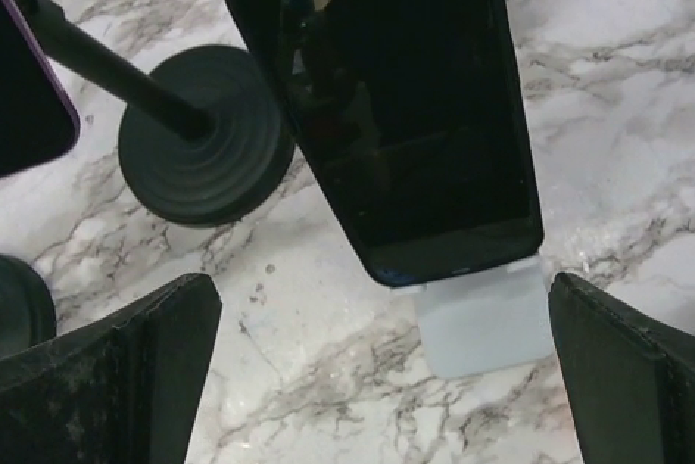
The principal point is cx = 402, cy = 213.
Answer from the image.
How is the phone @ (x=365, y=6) positioned relative to the camera? Give its x, y, z in cm, where the axes are x right, y down, z forward.
Answer: (-1.0, -5.7, 15.9)
